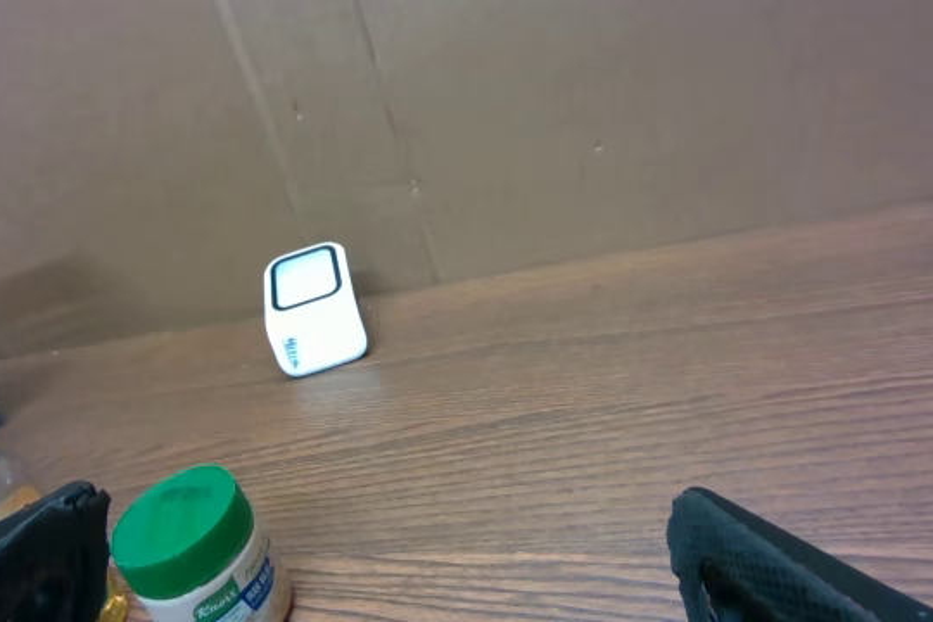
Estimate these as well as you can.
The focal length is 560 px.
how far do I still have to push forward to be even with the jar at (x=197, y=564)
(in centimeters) 11cm.
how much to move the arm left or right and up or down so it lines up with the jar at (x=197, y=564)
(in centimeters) 9cm to the left, then 14cm down.
